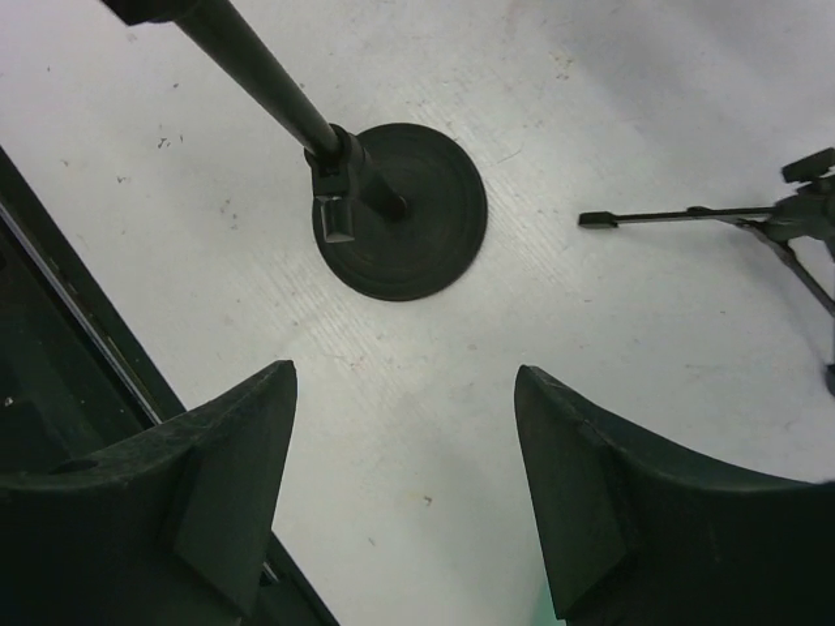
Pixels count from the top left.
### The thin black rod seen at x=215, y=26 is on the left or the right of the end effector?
left

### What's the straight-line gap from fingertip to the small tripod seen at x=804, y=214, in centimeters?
around 20.5 centimeters

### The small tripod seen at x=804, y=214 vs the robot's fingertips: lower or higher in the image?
higher

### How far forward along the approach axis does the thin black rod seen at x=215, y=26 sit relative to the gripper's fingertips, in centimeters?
around 2.9 centimeters

